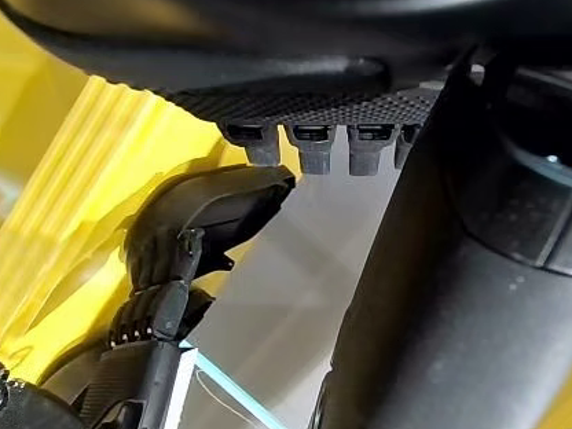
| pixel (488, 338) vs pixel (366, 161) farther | pixel (366, 161) |
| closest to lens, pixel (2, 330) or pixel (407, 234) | pixel (407, 234) |
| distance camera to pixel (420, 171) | 2.4 inches |
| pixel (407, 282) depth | 2.5 inches |
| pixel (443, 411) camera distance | 2.7 inches |
